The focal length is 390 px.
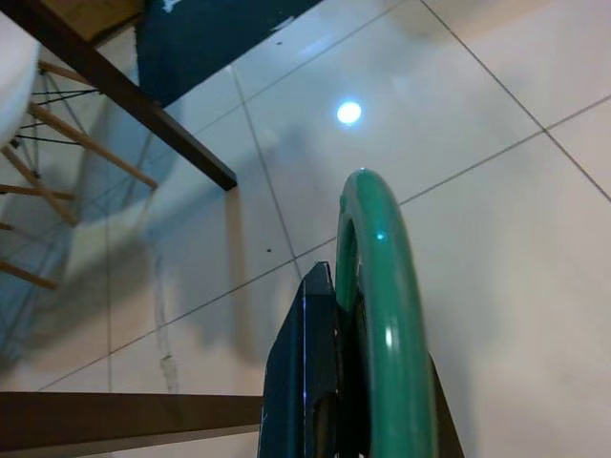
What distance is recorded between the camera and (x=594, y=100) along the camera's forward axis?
2.410 ft

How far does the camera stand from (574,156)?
70.8 centimetres

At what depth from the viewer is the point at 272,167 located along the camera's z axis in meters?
1.00

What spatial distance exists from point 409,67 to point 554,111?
33.7 centimetres

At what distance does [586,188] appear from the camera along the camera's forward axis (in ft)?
2.21

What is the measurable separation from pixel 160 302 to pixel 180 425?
0.60 m

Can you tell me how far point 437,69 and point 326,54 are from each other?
32.9 cm

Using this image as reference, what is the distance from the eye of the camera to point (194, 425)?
446 mm

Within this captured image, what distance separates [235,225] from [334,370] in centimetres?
93.3

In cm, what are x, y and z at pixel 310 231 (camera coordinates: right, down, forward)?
(0.8, 1.9, 87.4)

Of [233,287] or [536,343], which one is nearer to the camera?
[536,343]

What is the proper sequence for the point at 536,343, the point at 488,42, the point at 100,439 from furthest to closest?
the point at 488,42, the point at 536,343, the point at 100,439

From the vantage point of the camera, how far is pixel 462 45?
903 millimetres

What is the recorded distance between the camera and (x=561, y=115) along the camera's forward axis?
0.75 metres

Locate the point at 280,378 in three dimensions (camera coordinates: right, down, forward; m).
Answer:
(-0.005, 0.028, 0.071)

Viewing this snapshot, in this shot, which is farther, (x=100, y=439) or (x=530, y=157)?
(x=530, y=157)

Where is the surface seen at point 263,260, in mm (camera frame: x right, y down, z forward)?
(-102, 88, 901)

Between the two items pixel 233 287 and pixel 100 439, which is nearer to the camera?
pixel 100 439

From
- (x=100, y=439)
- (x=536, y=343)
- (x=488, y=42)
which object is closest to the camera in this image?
(x=100, y=439)

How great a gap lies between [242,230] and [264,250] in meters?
0.10

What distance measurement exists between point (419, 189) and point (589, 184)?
0.944 feet

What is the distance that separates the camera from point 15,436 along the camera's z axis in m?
0.28

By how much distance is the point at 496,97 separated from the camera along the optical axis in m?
0.81
